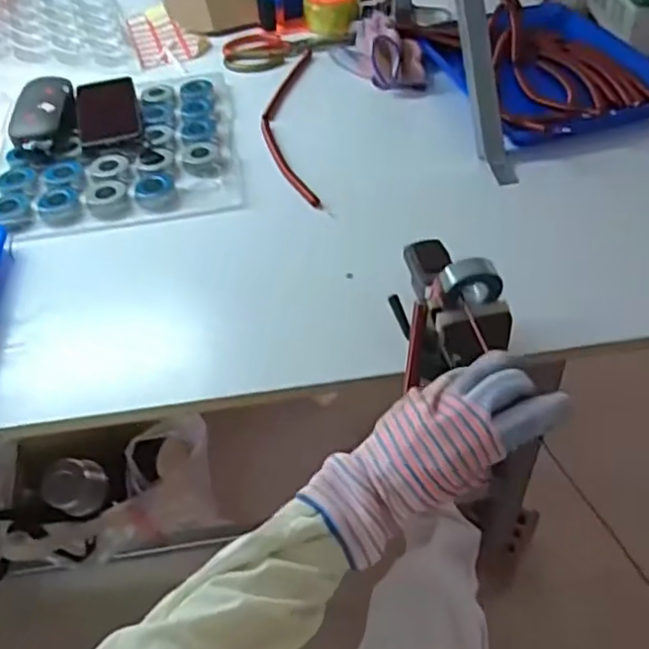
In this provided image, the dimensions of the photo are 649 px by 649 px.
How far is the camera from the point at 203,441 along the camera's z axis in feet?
3.511

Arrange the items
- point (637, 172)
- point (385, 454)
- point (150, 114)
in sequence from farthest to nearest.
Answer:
point (150, 114) > point (637, 172) > point (385, 454)

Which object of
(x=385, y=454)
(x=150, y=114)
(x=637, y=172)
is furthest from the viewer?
(x=150, y=114)

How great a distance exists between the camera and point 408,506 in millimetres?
383

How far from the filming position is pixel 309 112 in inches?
33.70

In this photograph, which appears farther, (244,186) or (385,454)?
(244,186)

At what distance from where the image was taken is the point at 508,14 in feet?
3.088

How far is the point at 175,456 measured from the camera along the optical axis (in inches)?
40.81

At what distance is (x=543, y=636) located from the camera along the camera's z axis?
1143 mm

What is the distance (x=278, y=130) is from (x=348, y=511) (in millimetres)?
569

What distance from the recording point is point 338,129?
2.711ft

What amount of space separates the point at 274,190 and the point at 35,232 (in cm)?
26.4

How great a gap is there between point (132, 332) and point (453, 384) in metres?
0.459

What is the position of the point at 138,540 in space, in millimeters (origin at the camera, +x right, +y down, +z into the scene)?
(-268, 310, 949)

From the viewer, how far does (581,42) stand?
2.982 feet

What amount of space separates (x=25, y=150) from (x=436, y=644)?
0.700 meters

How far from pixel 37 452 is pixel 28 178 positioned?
45.3cm

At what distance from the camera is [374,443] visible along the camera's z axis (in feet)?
1.333

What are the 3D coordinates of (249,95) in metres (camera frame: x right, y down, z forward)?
(-0.100, -0.306, 0.884)

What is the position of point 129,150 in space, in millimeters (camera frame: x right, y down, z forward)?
(-234, -208, 793)

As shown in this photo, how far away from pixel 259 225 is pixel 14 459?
56.3 centimetres

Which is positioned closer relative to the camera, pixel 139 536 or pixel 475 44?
pixel 475 44
